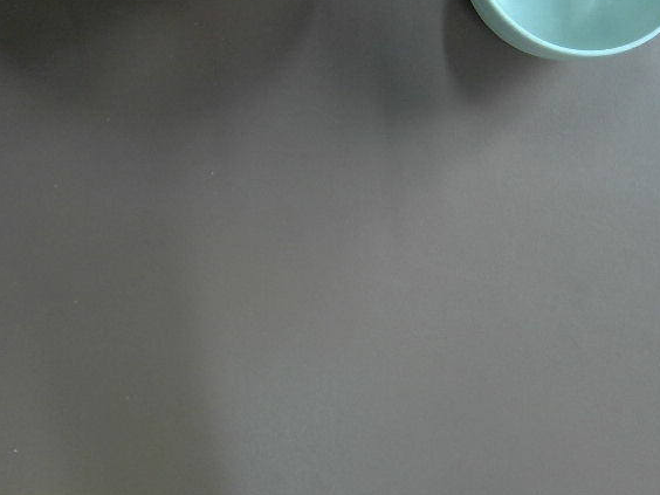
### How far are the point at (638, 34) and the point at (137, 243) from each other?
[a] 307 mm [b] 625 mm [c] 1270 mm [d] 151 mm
[a]

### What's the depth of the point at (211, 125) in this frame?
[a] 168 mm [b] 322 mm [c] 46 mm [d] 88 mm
[b]

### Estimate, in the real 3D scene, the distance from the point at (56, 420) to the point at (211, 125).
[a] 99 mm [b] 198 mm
[b]

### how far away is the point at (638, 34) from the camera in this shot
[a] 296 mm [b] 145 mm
[a]

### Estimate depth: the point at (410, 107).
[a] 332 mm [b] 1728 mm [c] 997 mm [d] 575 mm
[a]

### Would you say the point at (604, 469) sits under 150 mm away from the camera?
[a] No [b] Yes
[a]

